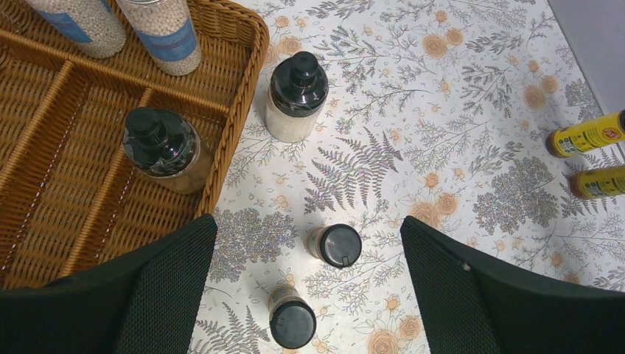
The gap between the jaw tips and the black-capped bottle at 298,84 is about 18.7 cm.
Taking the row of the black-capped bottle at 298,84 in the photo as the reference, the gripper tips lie below it.
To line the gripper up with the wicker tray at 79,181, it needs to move 26.5 cm left.
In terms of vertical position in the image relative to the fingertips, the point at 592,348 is further down.
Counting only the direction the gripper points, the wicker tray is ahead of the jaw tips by 14.6 cm.
